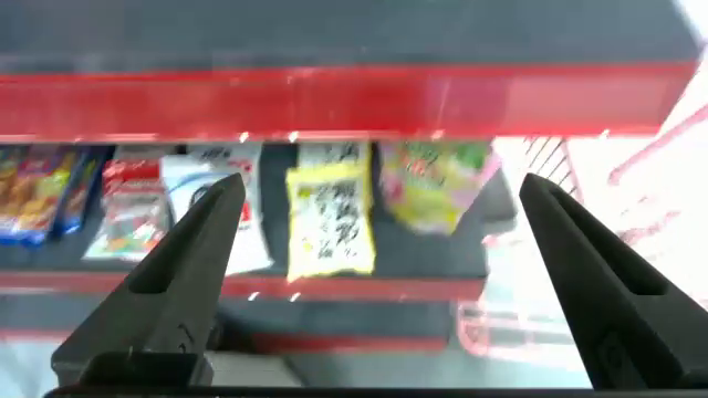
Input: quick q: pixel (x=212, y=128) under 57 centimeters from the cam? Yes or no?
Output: yes
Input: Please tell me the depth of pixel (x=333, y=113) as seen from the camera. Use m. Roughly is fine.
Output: 0.23 meters
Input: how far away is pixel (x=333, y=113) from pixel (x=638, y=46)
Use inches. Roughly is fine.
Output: 7 inches
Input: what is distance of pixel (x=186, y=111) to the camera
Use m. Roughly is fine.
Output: 0.23 meters
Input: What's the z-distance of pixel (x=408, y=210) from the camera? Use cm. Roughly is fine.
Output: 48 centimeters
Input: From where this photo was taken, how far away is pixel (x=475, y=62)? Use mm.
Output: 206 millimeters
